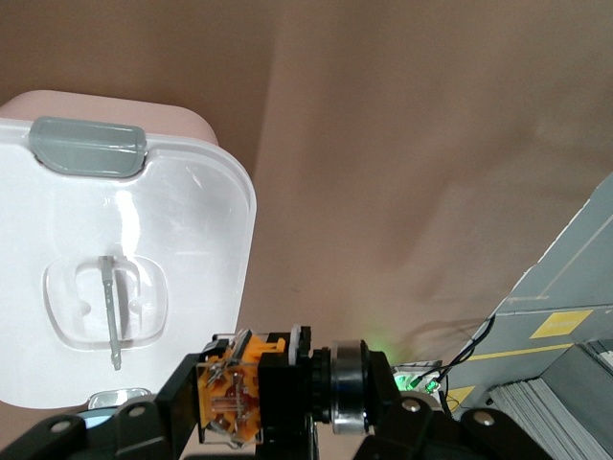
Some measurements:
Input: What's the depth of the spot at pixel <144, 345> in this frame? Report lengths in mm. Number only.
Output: 378
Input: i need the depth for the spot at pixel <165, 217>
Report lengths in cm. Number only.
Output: 28.8
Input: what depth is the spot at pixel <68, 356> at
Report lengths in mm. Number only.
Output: 360
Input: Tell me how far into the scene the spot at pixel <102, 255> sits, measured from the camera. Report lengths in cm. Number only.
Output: 29.6
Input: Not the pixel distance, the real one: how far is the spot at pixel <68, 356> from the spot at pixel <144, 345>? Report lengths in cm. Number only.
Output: 6.9
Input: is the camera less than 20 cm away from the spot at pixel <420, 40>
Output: No.
